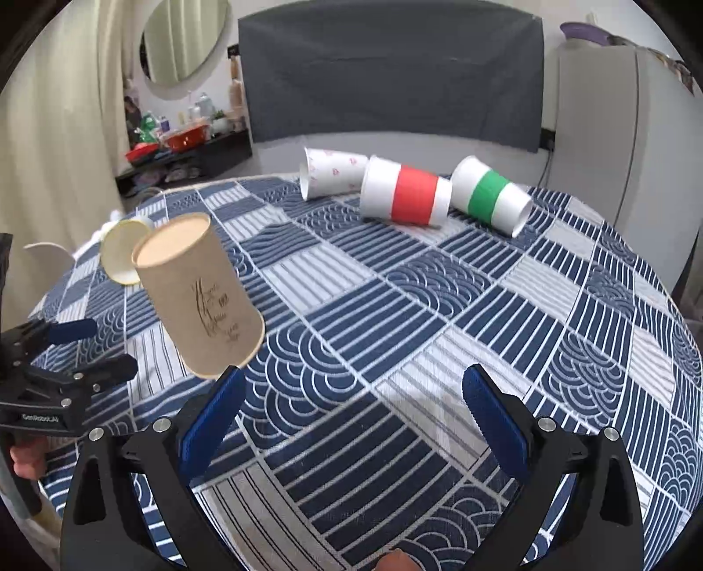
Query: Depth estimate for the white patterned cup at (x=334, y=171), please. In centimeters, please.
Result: 33.0
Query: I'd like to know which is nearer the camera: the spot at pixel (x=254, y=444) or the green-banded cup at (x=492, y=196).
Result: spot at pixel (x=254, y=444)
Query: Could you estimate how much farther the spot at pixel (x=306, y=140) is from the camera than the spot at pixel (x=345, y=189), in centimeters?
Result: 58.3
